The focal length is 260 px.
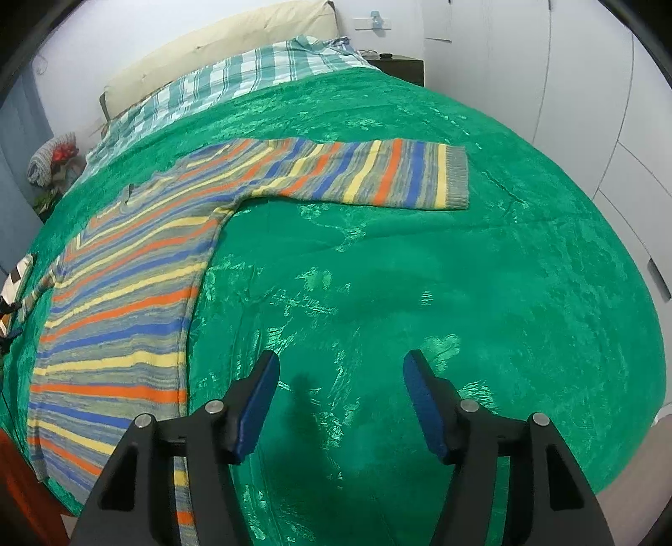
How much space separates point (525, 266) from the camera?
14.5 centimetres

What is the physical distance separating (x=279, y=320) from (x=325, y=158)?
0.578 feet

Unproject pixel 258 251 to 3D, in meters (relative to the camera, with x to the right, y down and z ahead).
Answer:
(-0.062, -0.030, 0.193)

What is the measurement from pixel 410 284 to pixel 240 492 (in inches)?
6.27

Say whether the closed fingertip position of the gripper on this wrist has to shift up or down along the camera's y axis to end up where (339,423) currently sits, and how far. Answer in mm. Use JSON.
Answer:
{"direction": "down", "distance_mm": 32}

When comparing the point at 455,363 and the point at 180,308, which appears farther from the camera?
the point at 180,308

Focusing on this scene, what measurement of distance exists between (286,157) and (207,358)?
0.728 feet

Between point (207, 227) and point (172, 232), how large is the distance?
58mm

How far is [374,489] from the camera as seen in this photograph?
0.327 feet

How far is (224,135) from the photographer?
0.39 metres

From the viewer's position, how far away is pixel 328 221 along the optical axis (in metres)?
0.19

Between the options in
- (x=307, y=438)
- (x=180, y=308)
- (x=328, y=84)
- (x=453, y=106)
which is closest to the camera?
(x=307, y=438)

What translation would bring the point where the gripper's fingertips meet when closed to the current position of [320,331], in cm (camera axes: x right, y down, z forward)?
(-1.1, -1.2, 2.2)

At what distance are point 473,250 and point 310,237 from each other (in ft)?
0.39

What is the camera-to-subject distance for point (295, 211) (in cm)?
20.6

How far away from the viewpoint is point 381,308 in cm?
15.3

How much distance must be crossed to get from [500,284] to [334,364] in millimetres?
115

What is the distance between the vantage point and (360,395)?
0.13m

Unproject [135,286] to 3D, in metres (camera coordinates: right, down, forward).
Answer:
(-0.197, -0.003, 0.197)

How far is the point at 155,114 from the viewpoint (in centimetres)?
88.3

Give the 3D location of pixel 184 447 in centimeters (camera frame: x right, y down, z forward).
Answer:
(-4.8, 5.0, 6.0)

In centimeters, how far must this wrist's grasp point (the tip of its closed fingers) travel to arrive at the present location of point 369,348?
2.2

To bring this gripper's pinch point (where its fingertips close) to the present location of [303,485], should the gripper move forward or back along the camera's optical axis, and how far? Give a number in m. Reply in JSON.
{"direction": "back", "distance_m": 0.025}

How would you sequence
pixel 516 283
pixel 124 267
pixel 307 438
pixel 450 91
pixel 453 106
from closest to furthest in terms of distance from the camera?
pixel 307 438, pixel 516 283, pixel 124 267, pixel 453 106, pixel 450 91

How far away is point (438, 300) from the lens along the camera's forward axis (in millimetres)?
147

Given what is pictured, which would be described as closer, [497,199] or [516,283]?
[516,283]
